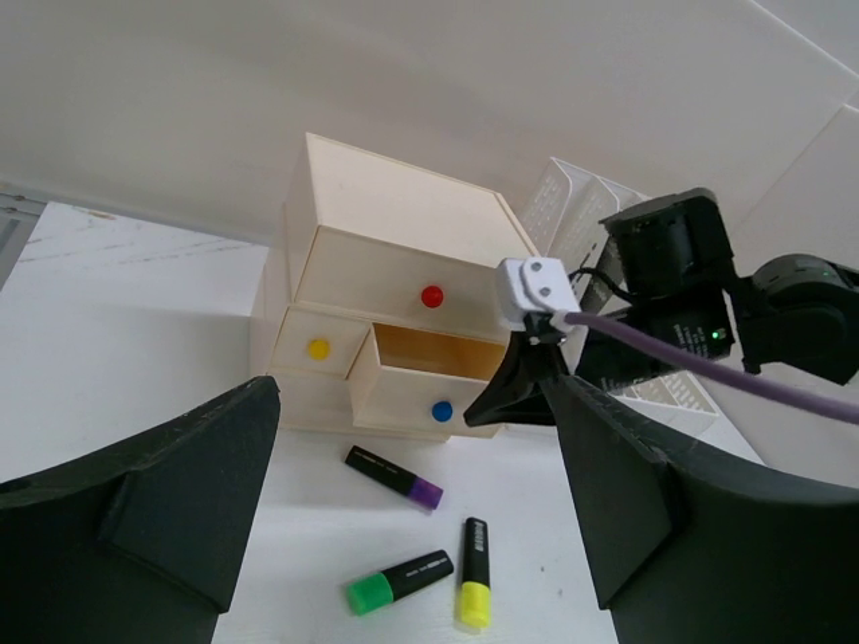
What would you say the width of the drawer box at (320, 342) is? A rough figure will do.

71 mm

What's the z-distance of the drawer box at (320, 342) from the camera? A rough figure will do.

460 mm

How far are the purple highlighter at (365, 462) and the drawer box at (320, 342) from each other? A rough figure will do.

143 mm

